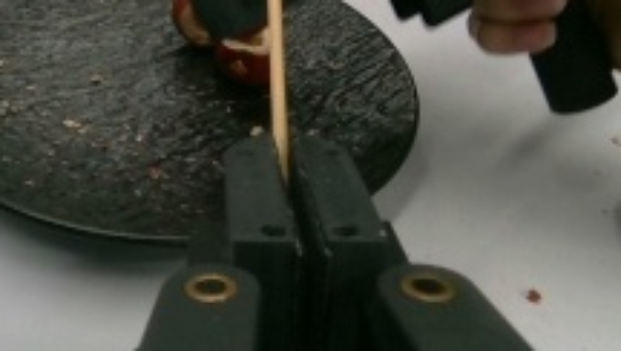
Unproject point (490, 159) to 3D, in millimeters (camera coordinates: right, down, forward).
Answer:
(76, -7, 282)

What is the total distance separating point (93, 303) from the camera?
18.5 cm

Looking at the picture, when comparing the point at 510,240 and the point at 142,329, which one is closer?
the point at 142,329

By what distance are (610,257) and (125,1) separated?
237 millimetres

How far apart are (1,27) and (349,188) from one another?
0.225 m

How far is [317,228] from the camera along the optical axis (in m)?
0.082

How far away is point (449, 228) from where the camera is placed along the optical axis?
0.803ft

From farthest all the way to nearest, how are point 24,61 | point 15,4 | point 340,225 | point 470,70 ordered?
point 470,70, point 15,4, point 24,61, point 340,225

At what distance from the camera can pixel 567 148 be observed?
0.301 meters

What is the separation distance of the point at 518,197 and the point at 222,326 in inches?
8.74

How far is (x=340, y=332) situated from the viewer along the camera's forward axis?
0.080m

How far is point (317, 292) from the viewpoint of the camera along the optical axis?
81mm

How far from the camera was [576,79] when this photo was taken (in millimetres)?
237

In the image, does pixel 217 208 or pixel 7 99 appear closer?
pixel 217 208

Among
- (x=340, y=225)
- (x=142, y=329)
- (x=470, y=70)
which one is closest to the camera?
(x=340, y=225)

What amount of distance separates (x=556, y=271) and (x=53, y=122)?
7.56 inches

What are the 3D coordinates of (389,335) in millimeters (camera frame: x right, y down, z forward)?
(8, 17, 70)

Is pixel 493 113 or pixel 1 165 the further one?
pixel 493 113

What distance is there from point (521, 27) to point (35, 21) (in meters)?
0.201

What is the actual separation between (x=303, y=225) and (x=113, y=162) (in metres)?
0.145

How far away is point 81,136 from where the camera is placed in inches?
8.76

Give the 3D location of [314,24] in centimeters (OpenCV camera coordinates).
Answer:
(0.1, -7.4, 30.8)

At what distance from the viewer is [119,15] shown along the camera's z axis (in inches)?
11.30
